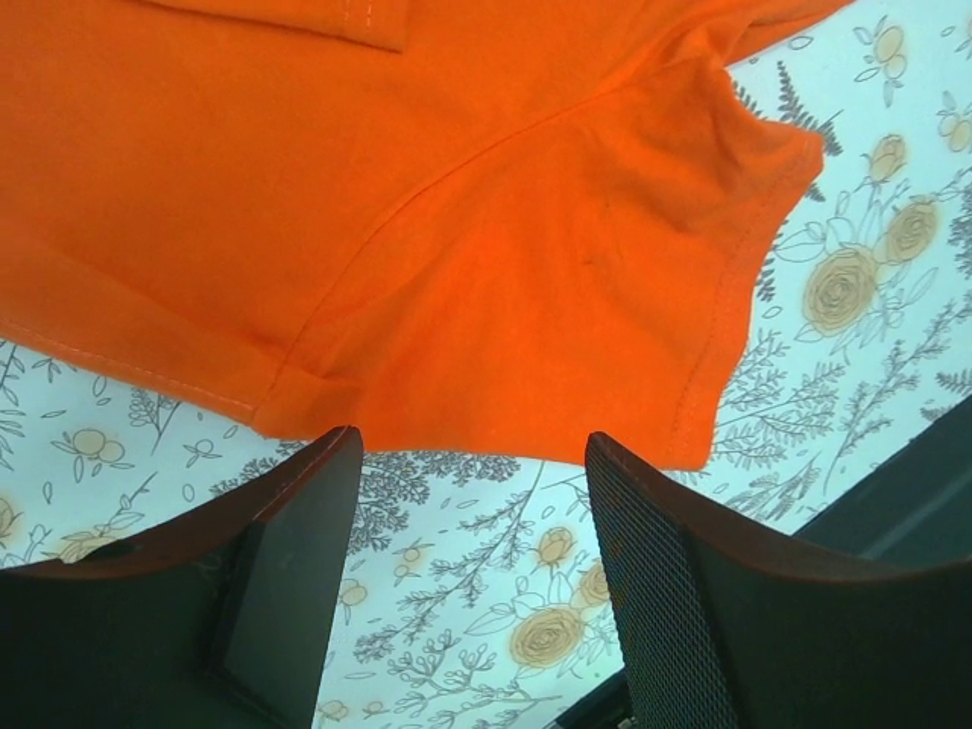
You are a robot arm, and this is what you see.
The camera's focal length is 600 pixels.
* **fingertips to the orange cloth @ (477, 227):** 89 mm
